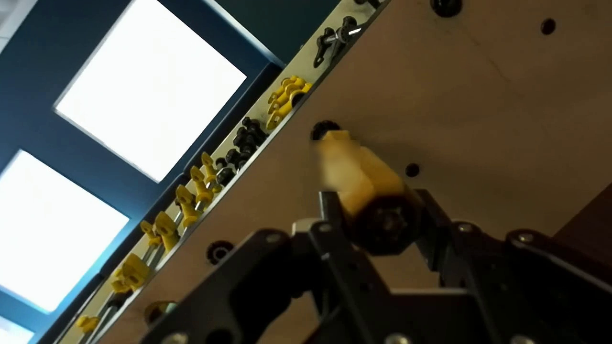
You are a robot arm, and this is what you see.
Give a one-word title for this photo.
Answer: Gripper
Let me know the depth of the point seen at x=375, y=183.
Answer: 14 cm
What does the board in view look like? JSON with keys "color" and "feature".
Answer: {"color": "brown", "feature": "round holes"}
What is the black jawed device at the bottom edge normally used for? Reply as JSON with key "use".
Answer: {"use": "gripping and holding objects"}
